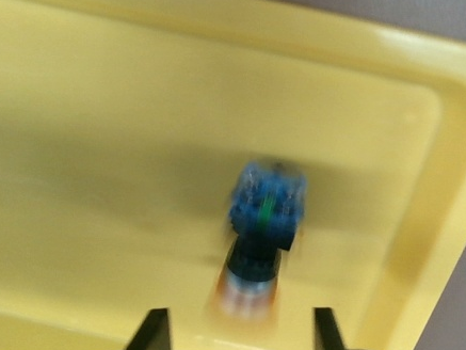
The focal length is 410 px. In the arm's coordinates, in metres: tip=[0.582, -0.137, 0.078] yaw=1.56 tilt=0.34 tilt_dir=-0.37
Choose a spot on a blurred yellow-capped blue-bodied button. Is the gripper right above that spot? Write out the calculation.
Blurred yellow-capped blue-bodied button: at (262, 229)
Where the gripper would land: (256, 258)
Offset right in the image ≈ 0.003 m
Offset up in the image ≈ 0.015 m
Image right, in the arm's axes = (cos(yaw), sin(yaw)) = (cos(1.56), sin(1.56)) = (0.011, 1.000)
Image up, in the arm's axes = (-sin(yaw), cos(yaw)) = (-1.000, 0.011)
Move = offset right × image right + offset up × image up = 0.003 × (0.011, 1.000) + 0.015 × (-1.000, 0.011) = (-0.015, 0.003) m
New position = tip + move = (0.582, -0.137) + (-0.015, 0.003) = (0.567, -0.134) m
Length of the move = √((-0.015)² + 0.003²) = 0.015 m
Lined up (within 0.02 m)? 0.015 < 0.02, so yes
